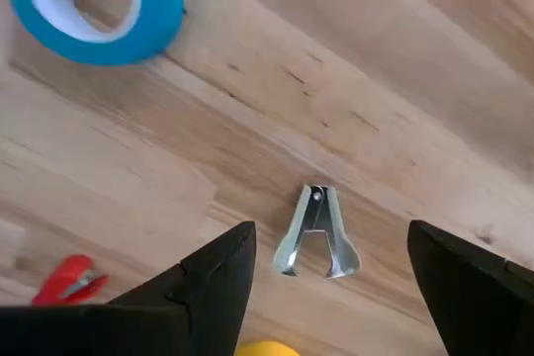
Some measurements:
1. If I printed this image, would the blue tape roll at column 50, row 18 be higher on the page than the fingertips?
yes
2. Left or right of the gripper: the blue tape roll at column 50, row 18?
left
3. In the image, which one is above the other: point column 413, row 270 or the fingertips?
the fingertips
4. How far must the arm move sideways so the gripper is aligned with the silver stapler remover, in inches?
left: 0.2
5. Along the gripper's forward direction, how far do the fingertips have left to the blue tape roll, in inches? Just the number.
2.6
